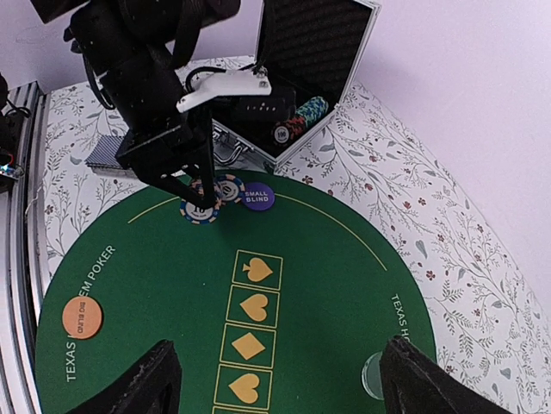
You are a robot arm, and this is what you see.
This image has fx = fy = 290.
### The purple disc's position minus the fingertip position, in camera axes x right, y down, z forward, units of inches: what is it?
(-1.0, -2.4, 11.7)

